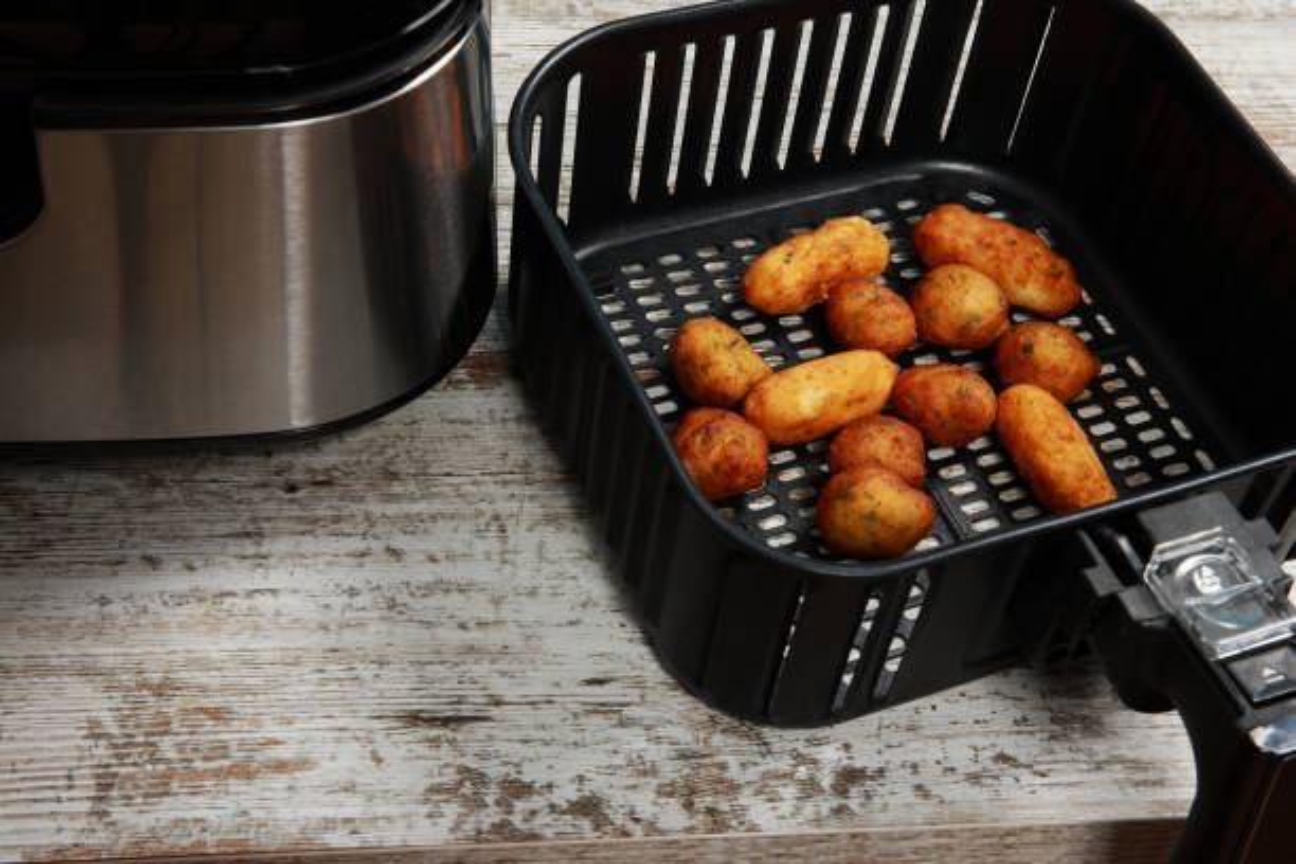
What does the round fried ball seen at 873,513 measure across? 3.8 cm
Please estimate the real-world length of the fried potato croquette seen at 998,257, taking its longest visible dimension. 6.4 cm
